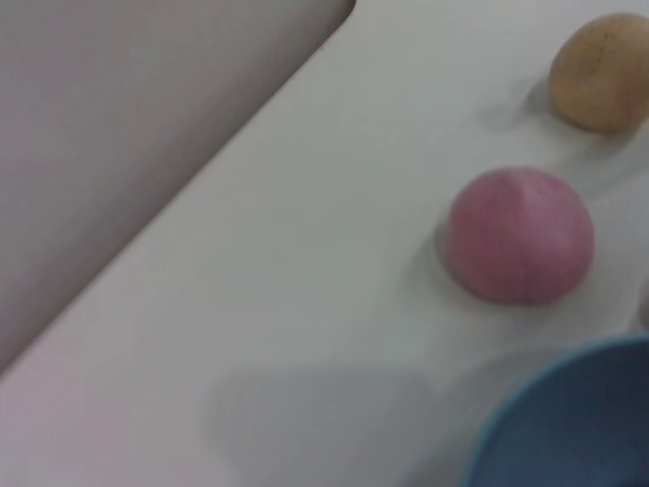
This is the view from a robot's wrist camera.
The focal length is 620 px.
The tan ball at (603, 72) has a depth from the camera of 12 in.
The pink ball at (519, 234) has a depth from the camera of 11 in.
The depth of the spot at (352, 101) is 15 in.
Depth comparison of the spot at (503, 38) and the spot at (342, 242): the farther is the spot at (503, 38).
